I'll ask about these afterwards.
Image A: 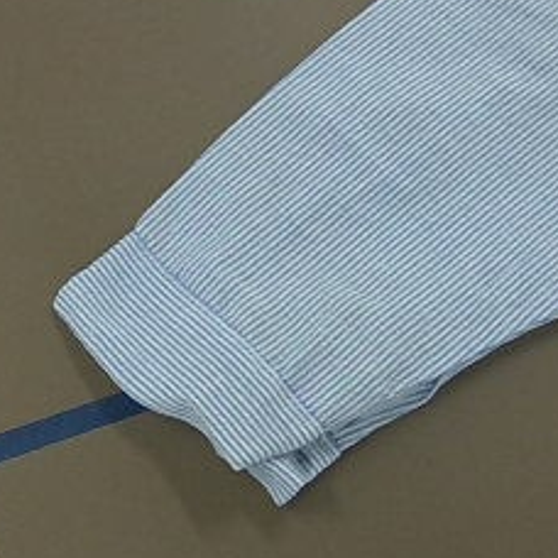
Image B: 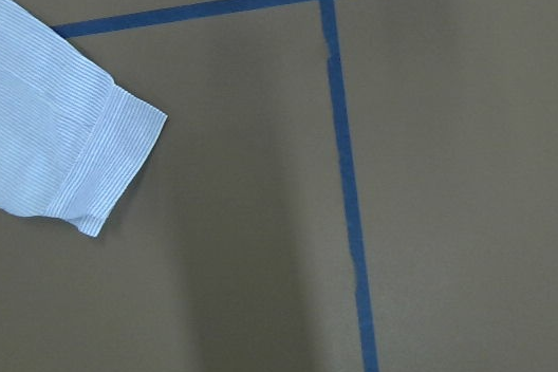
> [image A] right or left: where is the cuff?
left
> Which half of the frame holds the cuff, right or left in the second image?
left
